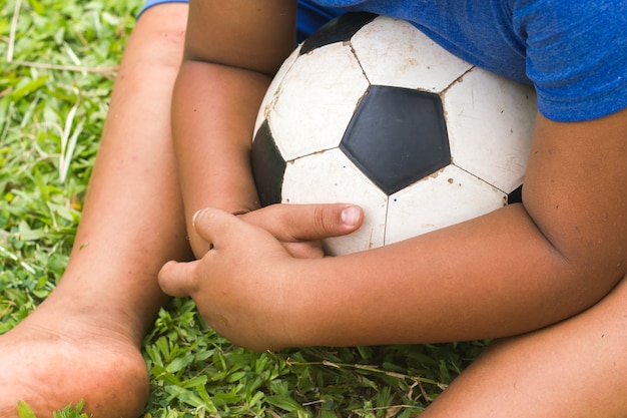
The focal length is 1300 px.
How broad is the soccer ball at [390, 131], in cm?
It's about 20.5 centimetres across.
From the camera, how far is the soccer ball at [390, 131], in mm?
Its depth is about 973 millimetres.
